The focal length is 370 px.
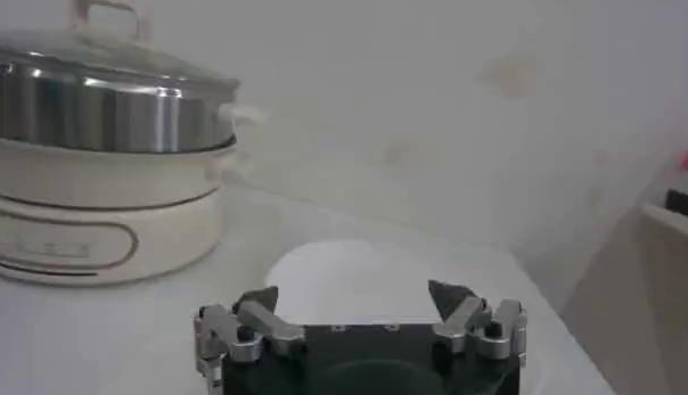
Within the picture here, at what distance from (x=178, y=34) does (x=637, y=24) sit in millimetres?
810

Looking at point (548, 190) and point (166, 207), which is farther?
point (548, 190)

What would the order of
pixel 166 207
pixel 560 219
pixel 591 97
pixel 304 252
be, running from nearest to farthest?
1. pixel 166 207
2. pixel 304 252
3. pixel 591 97
4. pixel 560 219

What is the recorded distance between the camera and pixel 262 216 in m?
0.644

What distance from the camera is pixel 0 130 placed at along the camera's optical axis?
0.308 metres

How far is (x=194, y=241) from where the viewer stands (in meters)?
0.440

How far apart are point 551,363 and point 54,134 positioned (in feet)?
1.812

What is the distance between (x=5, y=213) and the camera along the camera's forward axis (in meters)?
0.335

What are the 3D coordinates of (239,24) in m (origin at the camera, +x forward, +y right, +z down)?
(0.689, -0.194, -0.322)

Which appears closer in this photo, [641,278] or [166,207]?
[166,207]

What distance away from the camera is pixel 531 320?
1.650 feet

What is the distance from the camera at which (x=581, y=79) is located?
0.640 m

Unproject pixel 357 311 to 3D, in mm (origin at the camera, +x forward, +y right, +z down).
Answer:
(430, 15, 132)

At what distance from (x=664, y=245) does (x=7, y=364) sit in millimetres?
962

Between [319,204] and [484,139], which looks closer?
[484,139]

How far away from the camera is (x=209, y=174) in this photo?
42.4cm

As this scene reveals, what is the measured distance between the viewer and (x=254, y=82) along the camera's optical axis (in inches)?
27.87

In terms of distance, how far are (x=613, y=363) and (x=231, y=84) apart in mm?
928

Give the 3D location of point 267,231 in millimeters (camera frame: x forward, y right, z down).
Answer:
(589, -122, 54)

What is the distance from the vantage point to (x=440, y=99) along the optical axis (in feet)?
2.214

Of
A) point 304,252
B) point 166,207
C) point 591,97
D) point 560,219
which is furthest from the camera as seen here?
point 560,219

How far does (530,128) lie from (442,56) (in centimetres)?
20.5

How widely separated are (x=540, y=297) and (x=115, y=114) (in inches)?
24.18
